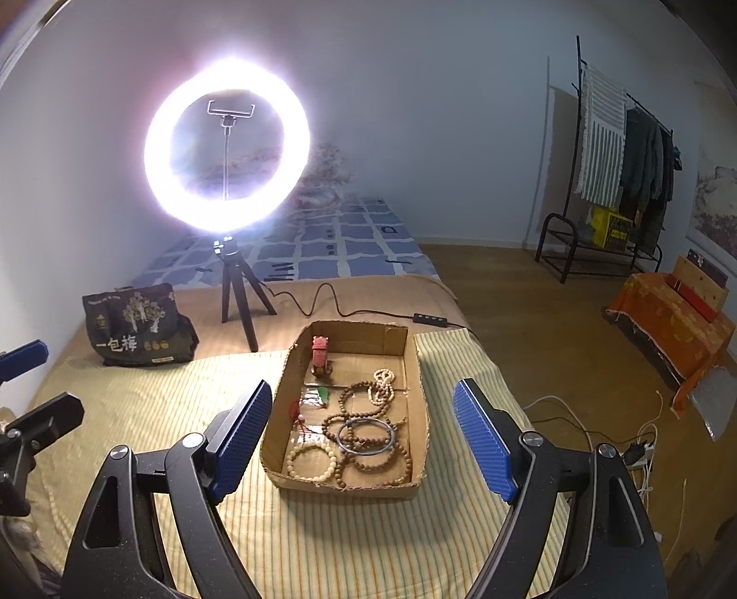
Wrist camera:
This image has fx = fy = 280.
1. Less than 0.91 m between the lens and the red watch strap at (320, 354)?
yes
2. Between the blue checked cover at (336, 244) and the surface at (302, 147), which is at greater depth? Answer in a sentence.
My answer is the blue checked cover at (336, 244).
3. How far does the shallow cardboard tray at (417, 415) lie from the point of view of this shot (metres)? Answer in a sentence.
That's 0.327 m.
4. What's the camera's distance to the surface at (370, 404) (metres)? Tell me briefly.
0.380 m or so.
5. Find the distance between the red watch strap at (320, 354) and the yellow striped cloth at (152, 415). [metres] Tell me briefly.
Just about 0.293 m.
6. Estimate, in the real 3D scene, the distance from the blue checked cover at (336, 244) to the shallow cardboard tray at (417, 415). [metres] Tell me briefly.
About 0.710 m, straight-line.
